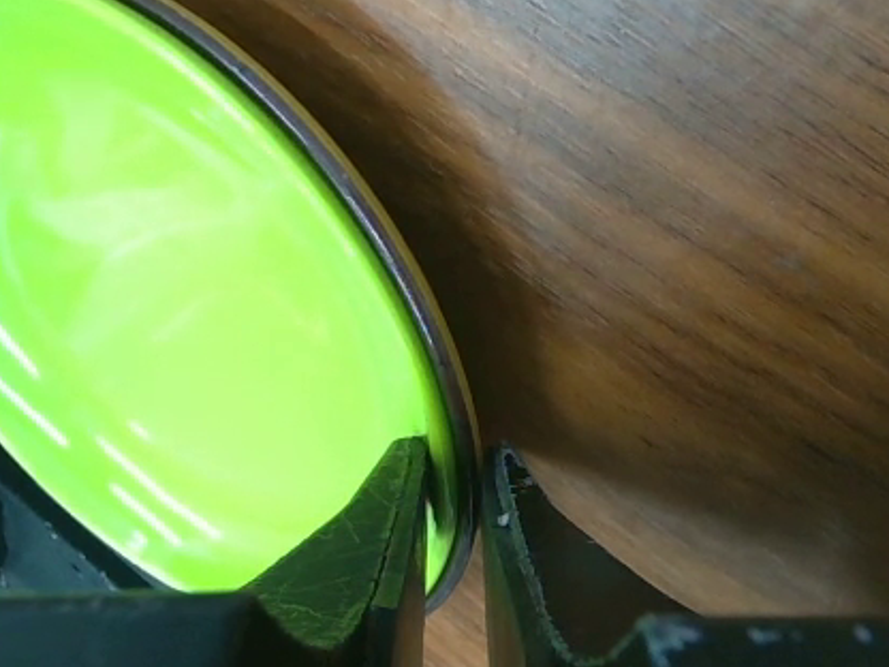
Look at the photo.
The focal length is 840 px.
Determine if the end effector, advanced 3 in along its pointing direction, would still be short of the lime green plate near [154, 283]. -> Nope.
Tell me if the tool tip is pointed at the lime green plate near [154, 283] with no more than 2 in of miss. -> Nope.
